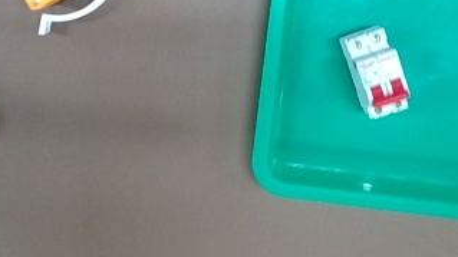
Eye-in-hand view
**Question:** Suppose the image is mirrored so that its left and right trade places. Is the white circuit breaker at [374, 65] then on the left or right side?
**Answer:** left

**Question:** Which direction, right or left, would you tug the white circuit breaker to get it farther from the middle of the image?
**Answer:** right

